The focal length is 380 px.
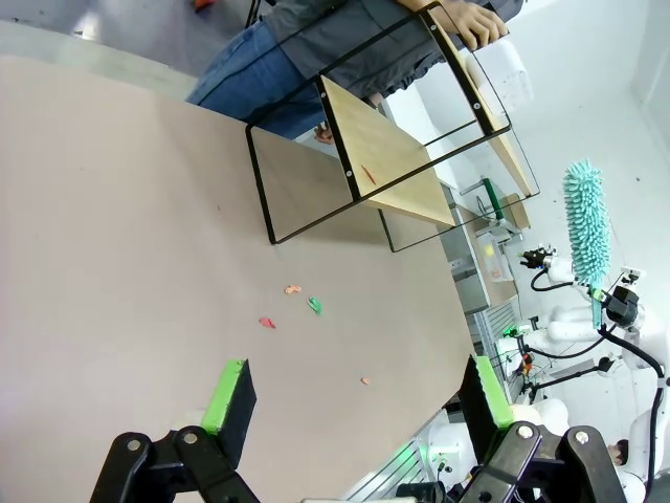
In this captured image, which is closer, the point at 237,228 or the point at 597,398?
the point at 237,228

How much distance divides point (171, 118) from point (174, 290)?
0.880 feet

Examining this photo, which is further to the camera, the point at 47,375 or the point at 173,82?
the point at 173,82

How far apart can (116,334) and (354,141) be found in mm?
397

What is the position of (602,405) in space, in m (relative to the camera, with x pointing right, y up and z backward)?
(2.447, -1.259, -2.818)

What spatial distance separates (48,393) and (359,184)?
42.6cm

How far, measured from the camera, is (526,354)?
2.251 m

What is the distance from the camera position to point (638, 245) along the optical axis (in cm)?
278.2

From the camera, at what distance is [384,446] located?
0.625 metres

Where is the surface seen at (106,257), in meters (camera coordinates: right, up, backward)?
(-0.251, 0.015, -0.348)

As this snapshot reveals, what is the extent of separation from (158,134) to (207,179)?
0.099 meters

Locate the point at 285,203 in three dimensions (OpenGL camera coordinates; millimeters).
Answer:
(-100, 117, -644)

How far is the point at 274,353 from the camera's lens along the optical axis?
50.3 cm

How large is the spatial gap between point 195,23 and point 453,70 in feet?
6.252

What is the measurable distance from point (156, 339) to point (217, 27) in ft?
7.003

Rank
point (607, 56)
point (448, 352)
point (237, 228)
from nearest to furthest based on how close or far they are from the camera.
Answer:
point (237, 228), point (448, 352), point (607, 56)

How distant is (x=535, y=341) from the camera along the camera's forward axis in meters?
2.131

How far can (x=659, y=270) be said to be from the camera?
2.633 metres

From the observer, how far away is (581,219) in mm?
654

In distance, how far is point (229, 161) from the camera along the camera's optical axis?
56.7 cm

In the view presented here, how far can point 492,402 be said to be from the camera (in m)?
0.108

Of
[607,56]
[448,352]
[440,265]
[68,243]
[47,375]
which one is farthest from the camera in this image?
[607,56]

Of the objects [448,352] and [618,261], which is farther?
[618,261]
